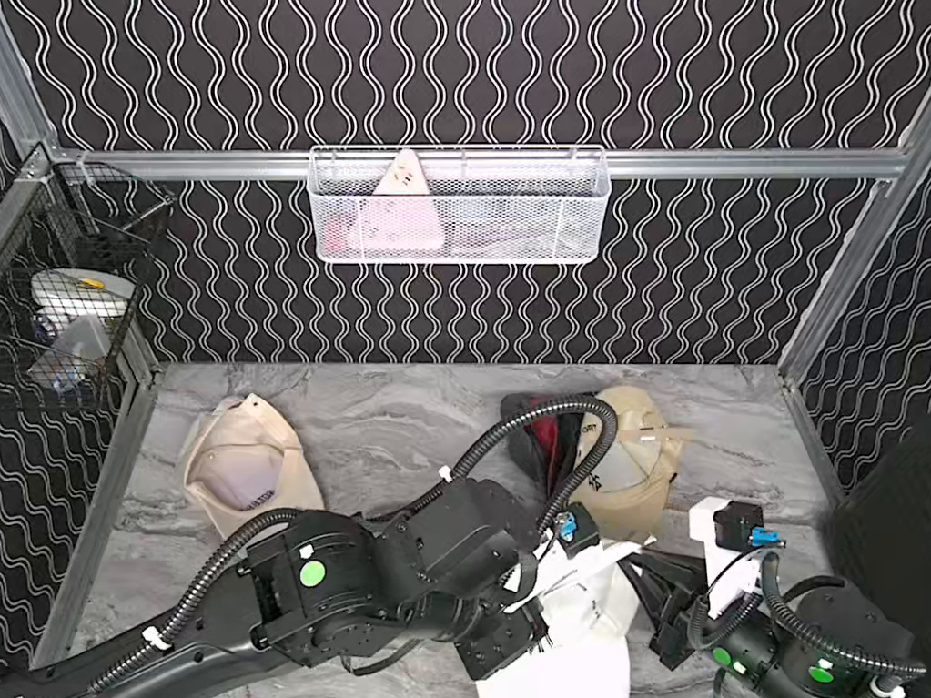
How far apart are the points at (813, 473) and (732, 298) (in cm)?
32.0
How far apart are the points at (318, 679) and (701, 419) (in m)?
0.760
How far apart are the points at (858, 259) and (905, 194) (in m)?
0.114
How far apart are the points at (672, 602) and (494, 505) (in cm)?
23.9
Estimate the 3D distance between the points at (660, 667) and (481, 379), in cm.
56.5
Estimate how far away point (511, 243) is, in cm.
91.7
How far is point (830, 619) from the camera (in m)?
0.464
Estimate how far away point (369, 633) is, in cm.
40.2
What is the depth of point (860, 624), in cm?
45.8
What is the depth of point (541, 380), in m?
1.221
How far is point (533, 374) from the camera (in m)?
1.226
